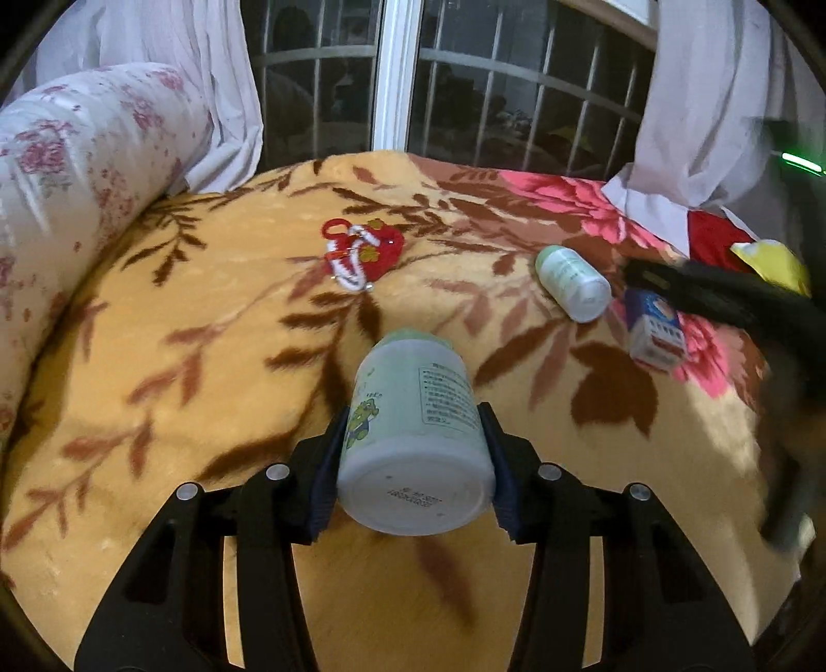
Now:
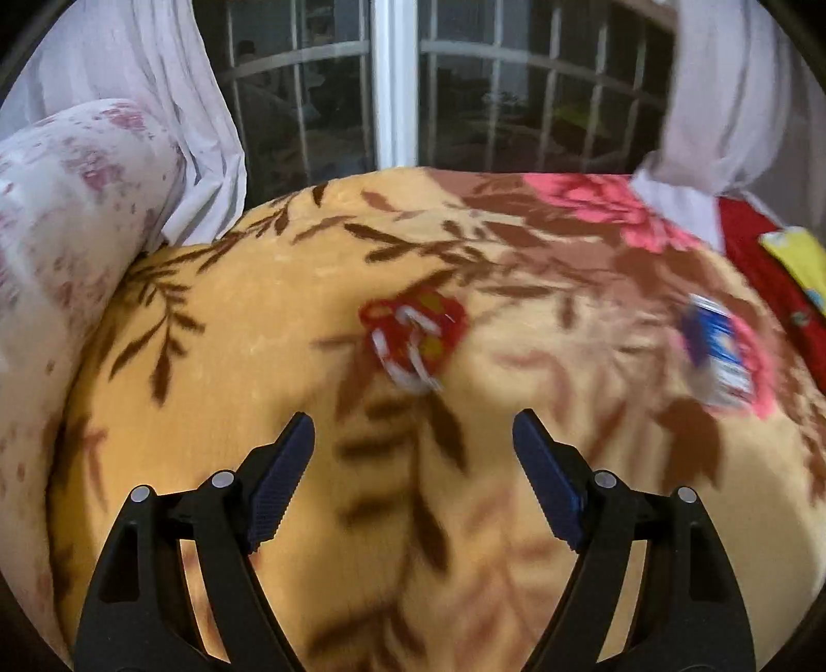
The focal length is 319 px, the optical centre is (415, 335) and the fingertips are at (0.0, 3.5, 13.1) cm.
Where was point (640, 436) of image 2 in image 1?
[555, 363]
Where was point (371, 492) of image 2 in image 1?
[297, 347]
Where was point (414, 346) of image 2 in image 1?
[355, 250]
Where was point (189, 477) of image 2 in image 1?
[165, 334]
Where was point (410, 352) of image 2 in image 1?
[351, 254]
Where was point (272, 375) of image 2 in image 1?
[249, 275]
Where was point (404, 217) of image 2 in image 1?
[382, 188]
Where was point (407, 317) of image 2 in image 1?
[354, 230]
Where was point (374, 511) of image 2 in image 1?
[295, 359]
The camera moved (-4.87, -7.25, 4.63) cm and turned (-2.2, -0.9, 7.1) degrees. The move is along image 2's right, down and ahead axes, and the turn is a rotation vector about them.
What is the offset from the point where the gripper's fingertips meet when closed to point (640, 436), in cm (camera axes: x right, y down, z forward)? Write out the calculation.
Same point in image 1: (555, 363)
Lens distortion: too large to triangulate
Depth: about 17.4 cm
Right of the camera: about 15.8 cm
Down from the camera: about 7.1 cm
From the fingertips = (right, down, depth) - fingertips = (15.8, 7.1, 17.4) - (0.0, 3.5, 13.1) = (15.8, 3.6, 4.3) cm
Between the fingers? no
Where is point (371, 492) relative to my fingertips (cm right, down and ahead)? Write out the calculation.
Same point in image 1: (297, 347)
Lens distortion: too large to triangulate
Depth: about 15.2 cm
Right of the camera: about -2.3 cm
Down from the camera: about 8.2 cm
From the fingertips = (right, down, depth) - fingertips = (-2.3, 8.2, 15.2) - (0.0, 3.5, 13.1) = (-2.3, 4.7, 2.1) cm
Between the fingers? no
